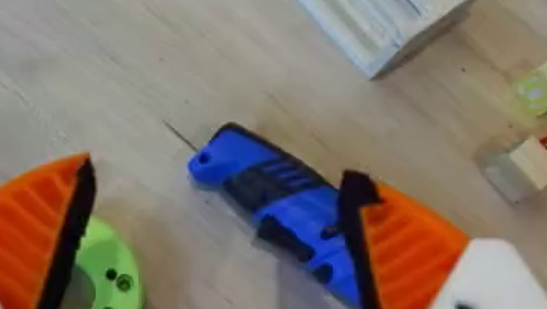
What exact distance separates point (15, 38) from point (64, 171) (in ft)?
0.69

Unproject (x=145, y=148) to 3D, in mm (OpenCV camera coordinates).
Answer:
(-81, -4, 344)

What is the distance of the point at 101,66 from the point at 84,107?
32mm

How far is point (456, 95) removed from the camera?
0.43 metres

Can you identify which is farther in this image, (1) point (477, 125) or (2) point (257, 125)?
(1) point (477, 125)

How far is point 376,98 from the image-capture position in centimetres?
41.1

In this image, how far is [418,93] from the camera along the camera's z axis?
425 mm

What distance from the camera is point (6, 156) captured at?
315 millimetres

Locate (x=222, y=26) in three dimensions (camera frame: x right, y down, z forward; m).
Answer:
(-0.037, -0.091, 0.395)

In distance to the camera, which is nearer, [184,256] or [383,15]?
[184,256]

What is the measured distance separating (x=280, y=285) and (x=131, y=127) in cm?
13.5

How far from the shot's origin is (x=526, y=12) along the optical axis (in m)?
0.49

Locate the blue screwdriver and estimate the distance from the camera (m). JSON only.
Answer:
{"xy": [289, 207], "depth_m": 0.317}

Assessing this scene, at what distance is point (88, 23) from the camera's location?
364mm

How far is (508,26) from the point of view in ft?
1.57

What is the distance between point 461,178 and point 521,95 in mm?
95

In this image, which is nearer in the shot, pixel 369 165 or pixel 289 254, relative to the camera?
pixel 289 254

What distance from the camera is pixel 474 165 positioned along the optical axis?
0.41 meters
